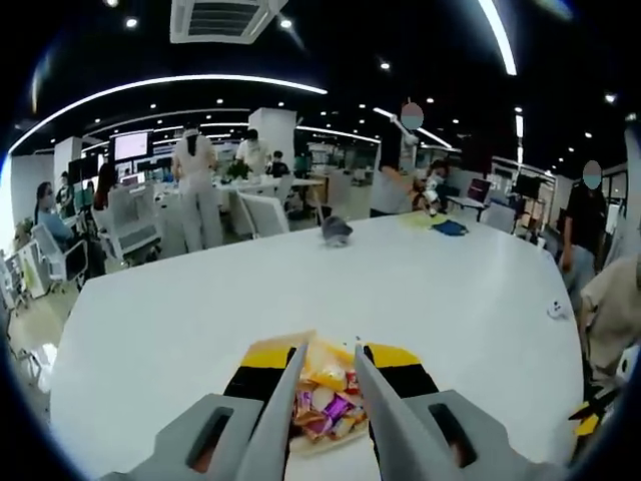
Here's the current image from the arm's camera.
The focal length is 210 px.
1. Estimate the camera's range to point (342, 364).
~289 mm
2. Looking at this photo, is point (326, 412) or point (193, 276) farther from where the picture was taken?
Point (193, 276)
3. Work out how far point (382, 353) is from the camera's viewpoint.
~87 mm
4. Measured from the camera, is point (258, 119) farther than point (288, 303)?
Yes
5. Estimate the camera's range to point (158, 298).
~408 mm
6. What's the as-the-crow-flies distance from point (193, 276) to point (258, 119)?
~5259 mm
